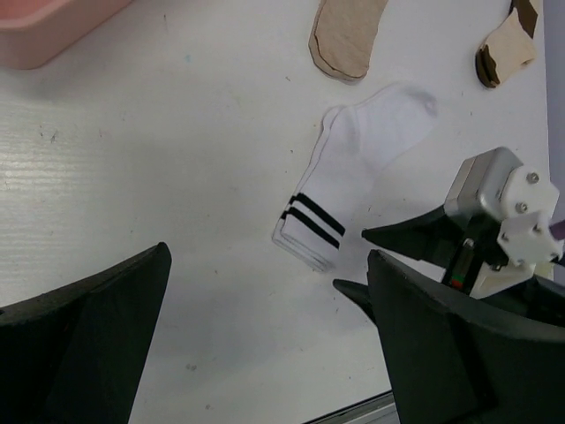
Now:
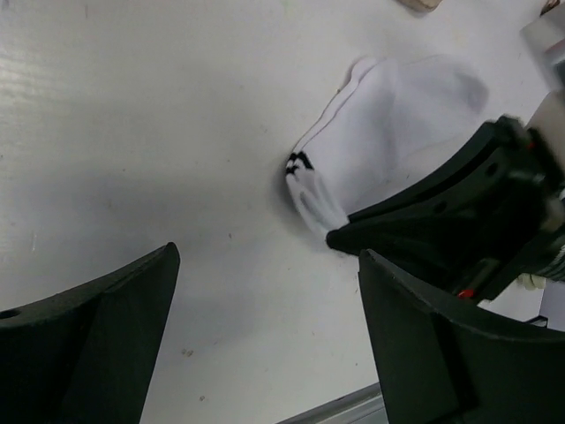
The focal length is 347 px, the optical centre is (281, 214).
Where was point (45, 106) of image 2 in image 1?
[77, 196]
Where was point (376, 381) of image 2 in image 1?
[374, 394]
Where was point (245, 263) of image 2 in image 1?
[231, 292]
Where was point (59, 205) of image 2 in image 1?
[89, 260]
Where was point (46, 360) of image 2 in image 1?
on the gripper
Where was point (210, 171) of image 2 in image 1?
[194, 225]
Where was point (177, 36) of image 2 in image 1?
[161, 136]
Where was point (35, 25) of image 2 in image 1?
[70, 148]
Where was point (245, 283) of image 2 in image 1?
[233, 309]
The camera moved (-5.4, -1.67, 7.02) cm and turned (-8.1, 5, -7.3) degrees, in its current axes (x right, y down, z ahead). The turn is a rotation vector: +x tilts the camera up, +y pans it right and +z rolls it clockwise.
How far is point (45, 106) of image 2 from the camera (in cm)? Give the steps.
Same point in image 1: (77, 196)
Lens distortion: small
Corrected for the turn = (77, 196) rotated by (8.1, -5, 7.3) degrees = (36, 113)
Shift in x = 36 - 45 = -9 px, too small to triangulate
Depth by eye ≈ 16.6 cm
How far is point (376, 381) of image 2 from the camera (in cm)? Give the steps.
Same point in image 1: (374, 394)
Lens distortion: small
Corrected for the turn = (374, 394) rotated by (8.1, -5, 7.3) degrees = (319, 341)
Shift in x = 319 - 376 = -57 px
Pixels from centre = 319 - 281 = 38 px
Depth = (focal length · move right - pixels from centre · move ahead) / shift = (347 · (-5.4) - 38 · 7.02) / (-57) = (-1873.8 - 266.76) / (-57) = -2140.56 / (-57) = 37.6 cm
